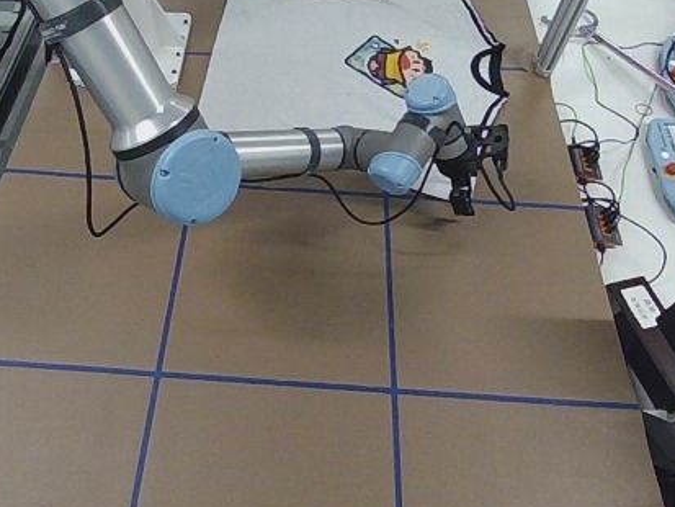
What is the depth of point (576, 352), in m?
1.05
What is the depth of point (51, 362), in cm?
103.6
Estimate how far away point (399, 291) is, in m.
1.12
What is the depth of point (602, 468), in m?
0.94
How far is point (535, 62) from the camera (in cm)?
143.2
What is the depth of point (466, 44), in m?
1.50
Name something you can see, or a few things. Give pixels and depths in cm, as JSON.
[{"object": "black power strip plugs", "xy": [603, 219], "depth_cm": 128.7}]
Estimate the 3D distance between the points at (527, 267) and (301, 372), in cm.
47.9
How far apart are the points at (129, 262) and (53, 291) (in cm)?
14.7
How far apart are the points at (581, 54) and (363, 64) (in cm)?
65.5
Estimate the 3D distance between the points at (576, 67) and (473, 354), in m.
0.97
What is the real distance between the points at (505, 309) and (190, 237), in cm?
60.3
